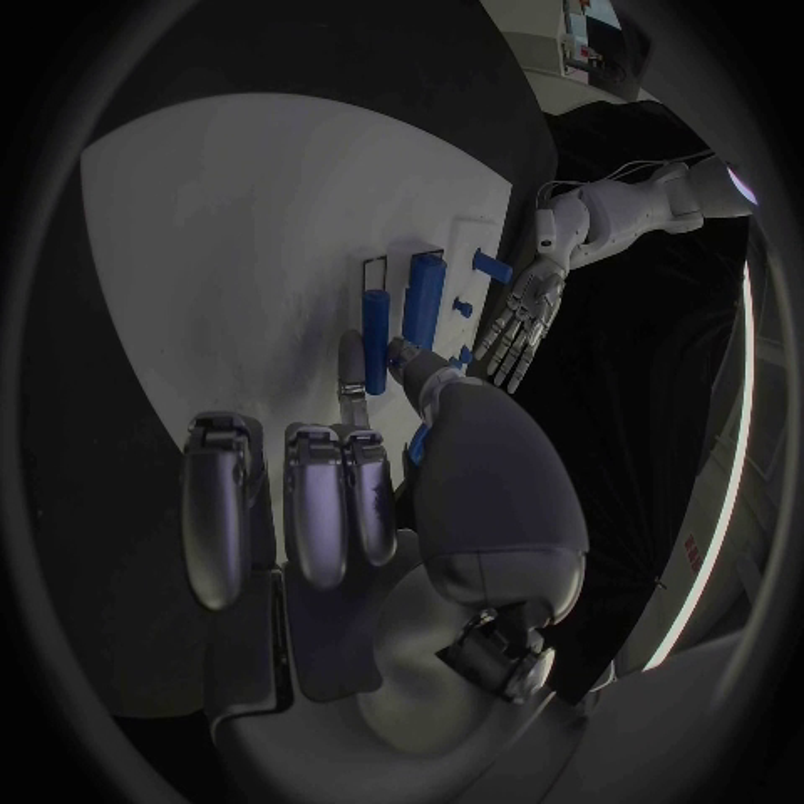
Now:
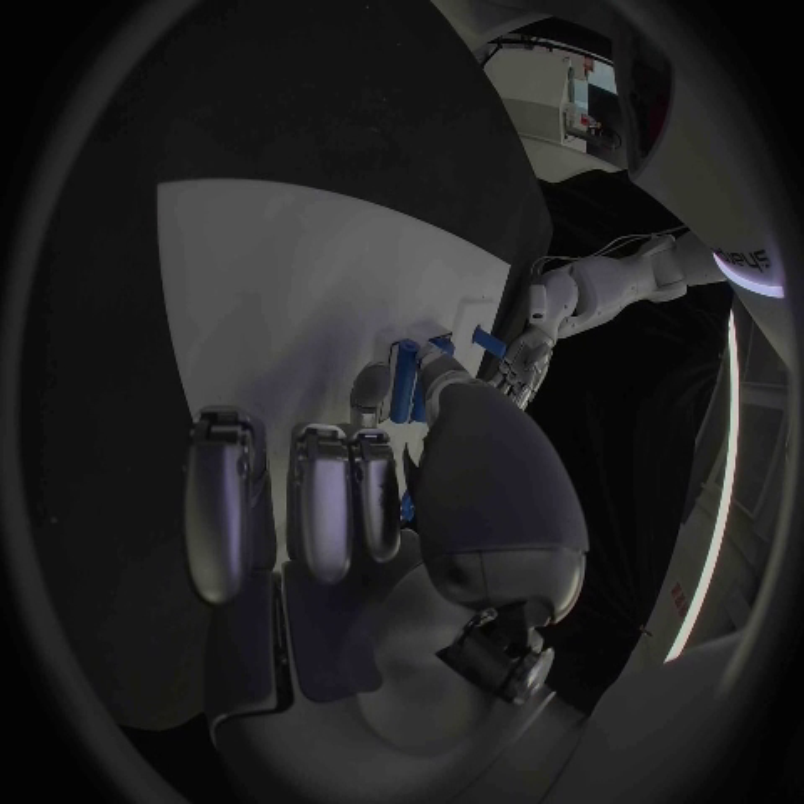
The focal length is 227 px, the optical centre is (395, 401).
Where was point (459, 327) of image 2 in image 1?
[454, 247]
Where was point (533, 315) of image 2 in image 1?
[542, 243]
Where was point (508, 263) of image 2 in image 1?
[509, 182]
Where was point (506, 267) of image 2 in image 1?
[507, 185]
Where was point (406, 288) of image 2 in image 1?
[382, 200]
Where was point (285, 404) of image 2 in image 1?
[246, 349]
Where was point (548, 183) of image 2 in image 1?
[550, 115]
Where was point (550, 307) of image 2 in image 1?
[559, 234]
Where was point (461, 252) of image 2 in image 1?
[450, 161]
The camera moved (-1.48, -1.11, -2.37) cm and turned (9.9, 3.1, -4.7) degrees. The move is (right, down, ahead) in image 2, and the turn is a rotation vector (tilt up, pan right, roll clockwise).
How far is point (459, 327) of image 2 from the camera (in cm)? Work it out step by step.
Same point in image 1: (454, 247)
Lens distortion: too large to triangulate
Estimated depth: about 23.0 cm
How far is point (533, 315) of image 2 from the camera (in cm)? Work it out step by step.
Same point in image 1: (542, 243)
Lens distortion: too large to triangulate
Estimated depth: about 37.9 cm
